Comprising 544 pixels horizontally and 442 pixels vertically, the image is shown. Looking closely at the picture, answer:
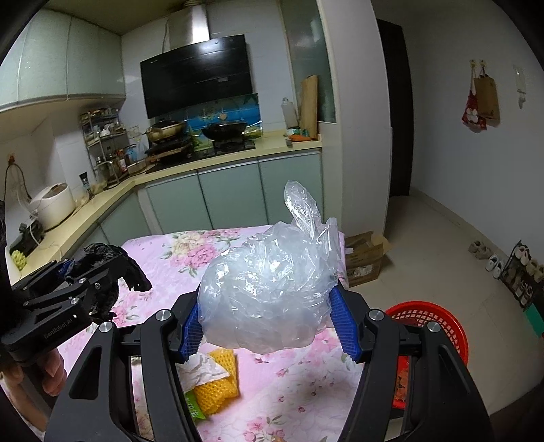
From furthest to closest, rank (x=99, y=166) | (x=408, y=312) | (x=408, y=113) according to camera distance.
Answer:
1. (x=408, y=113)
2. (x=99, y=166)
3. (x=408, y=312)

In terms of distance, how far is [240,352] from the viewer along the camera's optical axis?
0.909 ft

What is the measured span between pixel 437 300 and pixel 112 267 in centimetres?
143.0

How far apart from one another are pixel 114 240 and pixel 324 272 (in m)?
1.118

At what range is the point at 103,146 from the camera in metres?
1.069

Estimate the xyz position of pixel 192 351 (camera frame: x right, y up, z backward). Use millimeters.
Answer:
(-31, -52, -69)

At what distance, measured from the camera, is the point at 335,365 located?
231 millimetres

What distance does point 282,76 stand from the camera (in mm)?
1383

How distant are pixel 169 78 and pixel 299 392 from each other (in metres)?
1.807

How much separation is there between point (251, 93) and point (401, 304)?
156.7 centimetres

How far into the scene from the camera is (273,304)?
0.273 ft

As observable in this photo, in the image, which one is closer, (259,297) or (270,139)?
(259,297)

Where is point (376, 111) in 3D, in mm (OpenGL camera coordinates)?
(526, 555, -836)

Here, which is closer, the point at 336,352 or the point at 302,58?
the point at 336,352

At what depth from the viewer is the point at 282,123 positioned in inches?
62.24

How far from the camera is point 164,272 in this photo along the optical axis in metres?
0.457

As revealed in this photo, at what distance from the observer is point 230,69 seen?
121.5 cm
